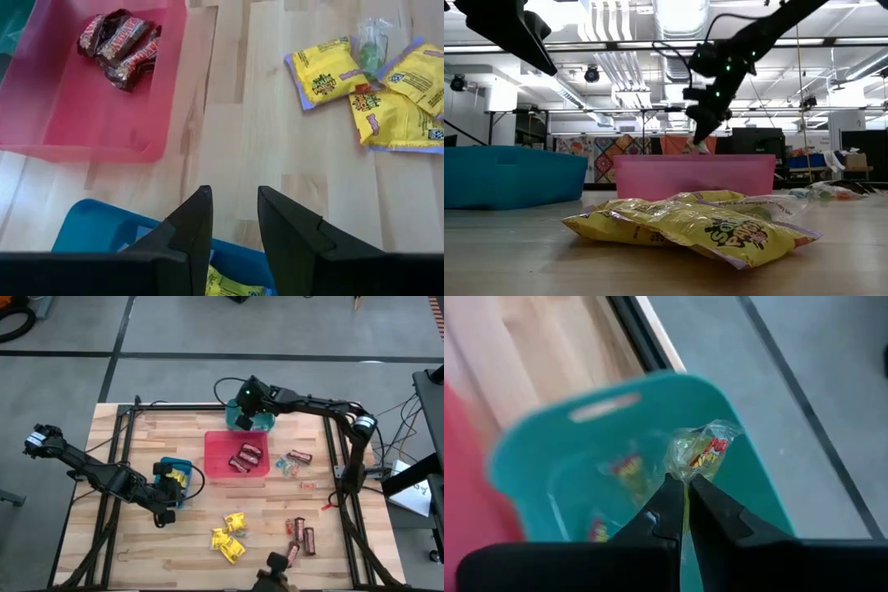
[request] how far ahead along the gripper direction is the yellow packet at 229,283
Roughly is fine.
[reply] The fingertips would draw level with the yellow packet at 229,283 after a forward move of 3 inches.
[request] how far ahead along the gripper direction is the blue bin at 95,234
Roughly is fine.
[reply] The fingertips would draw level with the blue bin at 95,234 after a forward move of 4 inches.
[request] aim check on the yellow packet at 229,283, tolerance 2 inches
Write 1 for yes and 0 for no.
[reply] 0
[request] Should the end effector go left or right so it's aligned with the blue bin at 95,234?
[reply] With respect to the fingers, the blue bin at 95,234 is located on the left.
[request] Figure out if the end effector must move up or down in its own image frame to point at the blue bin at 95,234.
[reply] Per the wrist feed, pointing the jaws at the blue bin at 95,234 needs a move down.
